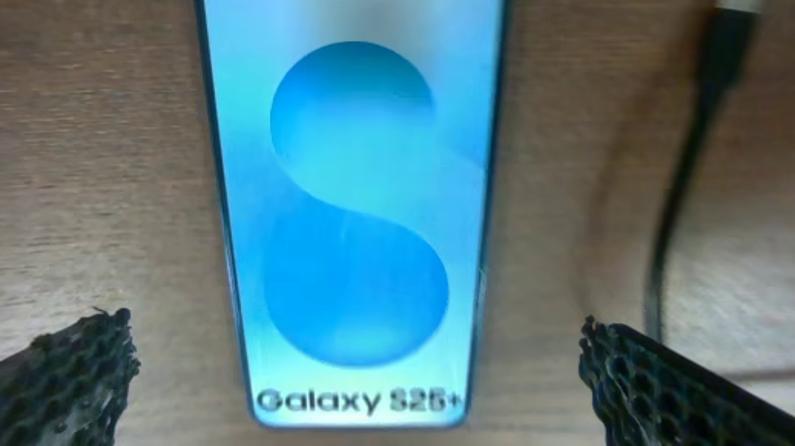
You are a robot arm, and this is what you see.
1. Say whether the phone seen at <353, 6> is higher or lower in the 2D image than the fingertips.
higher
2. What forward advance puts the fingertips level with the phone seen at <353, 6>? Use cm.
~5.5 centimetres
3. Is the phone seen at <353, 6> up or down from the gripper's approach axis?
up
